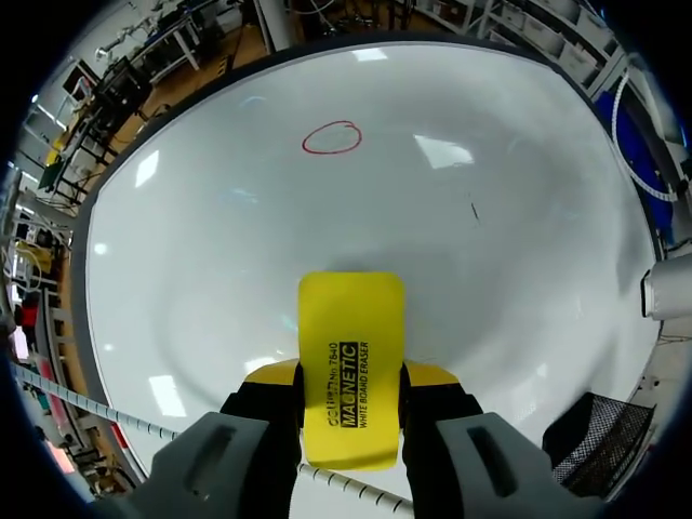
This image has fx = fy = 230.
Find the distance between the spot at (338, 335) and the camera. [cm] About 8.9 centimeters from the camera.
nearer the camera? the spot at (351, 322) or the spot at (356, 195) The spot at (351, 322) is nearer the lens.
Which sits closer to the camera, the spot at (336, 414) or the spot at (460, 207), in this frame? The closer one is the spot at (336, 414).
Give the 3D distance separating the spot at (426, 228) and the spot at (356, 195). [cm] It comes to 4.8 centimeters.
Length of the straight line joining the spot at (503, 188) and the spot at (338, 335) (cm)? Straight line: 15.2 centimeters.
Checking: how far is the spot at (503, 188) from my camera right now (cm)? 13.5 centimeters.
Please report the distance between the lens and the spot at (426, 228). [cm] The spot at (426, 228) sits about 13.3 centimeters away.
